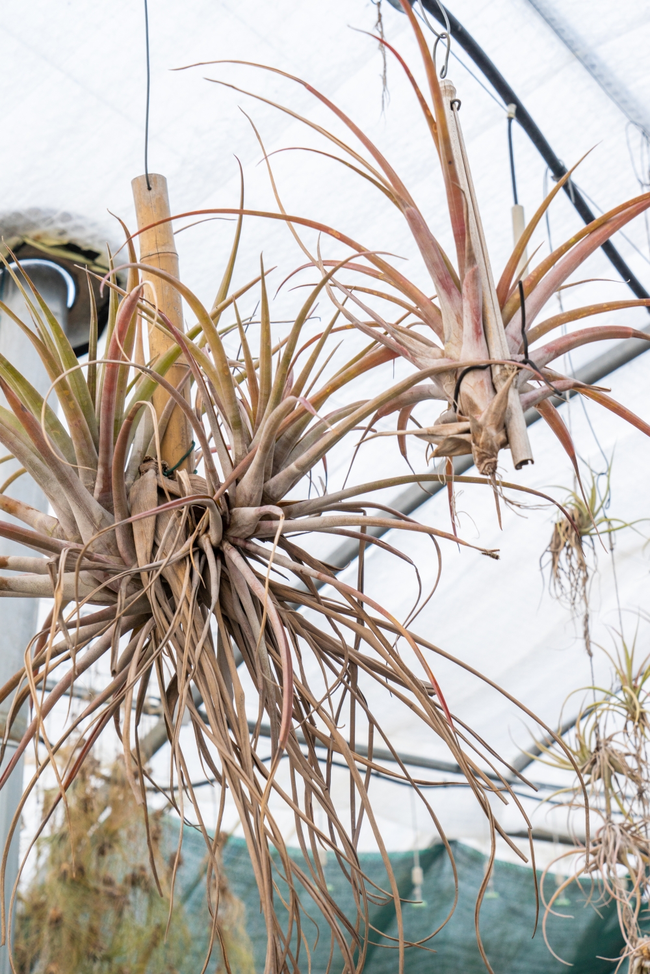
how far away is the bamboo stake seen at (487, 285) from the camera in this shot
A: 70.6 cm
B: 35.4 cm
C: 50.0 cm
D: 99.8 cm

D: 99.8 cm

Compute the norm of the vector from the bamboo stake seen at (487, 285) to the spot at (502, 445).
A: 44.2 cm
B: 19.6 cm
C: 13.1 cm
D: 29.4 cm

C: 13.1 cm

Please report the distance between the lens and the spot at (155, 486).
A: 161.6 cm
B: 229.4 cm
C: 113.8 cm

C: 113.8 cm

